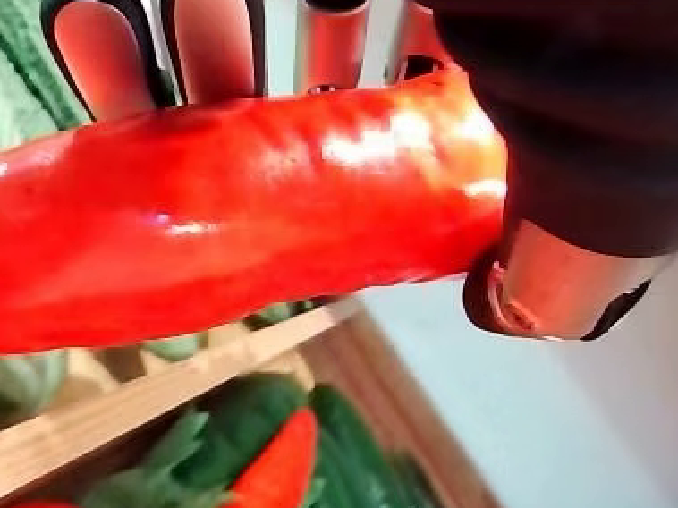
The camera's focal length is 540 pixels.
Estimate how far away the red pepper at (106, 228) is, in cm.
10.1
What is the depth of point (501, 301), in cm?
10.3
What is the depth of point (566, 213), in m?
0.074
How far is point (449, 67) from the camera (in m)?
0.124
